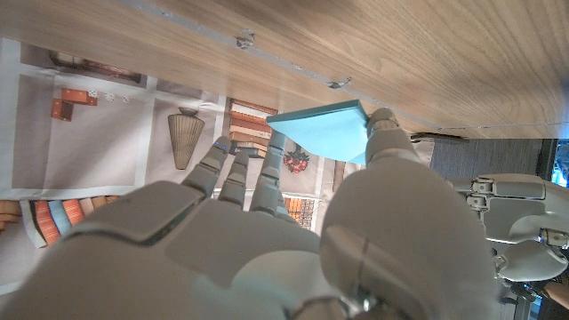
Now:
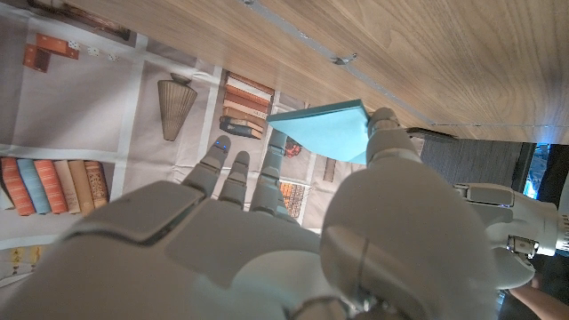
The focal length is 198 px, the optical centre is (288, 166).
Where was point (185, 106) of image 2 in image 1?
[194, 135]
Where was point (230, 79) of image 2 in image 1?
[234, 105]
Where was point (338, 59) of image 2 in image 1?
[333, 83]
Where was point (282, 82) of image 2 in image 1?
[284, 103]
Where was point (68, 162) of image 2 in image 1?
[91, 199]
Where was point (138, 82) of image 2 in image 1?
[150, 119]
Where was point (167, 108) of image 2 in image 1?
[177, 140]
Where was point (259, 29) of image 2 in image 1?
[256, 66]
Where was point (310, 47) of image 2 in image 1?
[306, 76]
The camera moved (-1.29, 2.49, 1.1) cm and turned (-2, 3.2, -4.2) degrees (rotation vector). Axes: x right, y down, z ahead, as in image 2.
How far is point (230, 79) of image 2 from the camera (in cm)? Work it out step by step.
In image 1: (234, 105)
Lens distortion: small, but non-square pixels can throw off triangulation
Depth by eye ≈ 49.5 cm
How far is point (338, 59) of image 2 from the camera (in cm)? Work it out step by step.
In image 1: (333, 83)
Lens distortion: small, but non-square pixels can throw off triangulation
Depth by eye ≈ 31.9 cm
